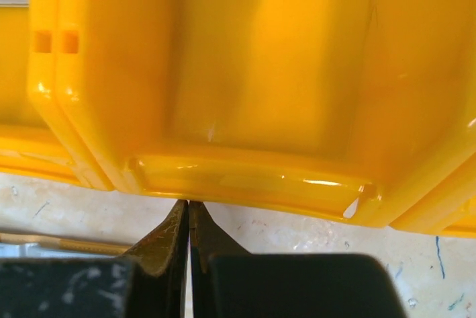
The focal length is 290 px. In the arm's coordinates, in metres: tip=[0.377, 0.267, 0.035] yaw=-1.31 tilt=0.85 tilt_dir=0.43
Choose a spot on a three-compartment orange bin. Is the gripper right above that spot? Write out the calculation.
Three-compartment orange bin: pixel (295, 107)
Spot straight below the gripper: (196, 198)
Offset right in the image: about 0.053 m
Offset up in the image: about 0.050 m
Image right, in the arm's axes = (cos(yaw), sin(yaw)) = (cos(-1.31), sin(-1.31)) = (0.258, -0.966)
Image up, in the arm's axes = (-sin(yaw), cos(yaw)) = (0.966, 0.258)
Move = offset right * image right + offset up * image up = 0.053 * (0.258, -0.966) + 0.050 * (0.966, 0.258) = (0.062, -0.038) m
Goal = tip + move = (0.377, 0.267) + (0.062, -0.038) = (0.439, 0.229) m
Distance to move = sqrt(0.062^2 + (-0.038)^2) = 0.073 m
Lined up (within 0.02 m)? 0.073 >= 0.02, so no
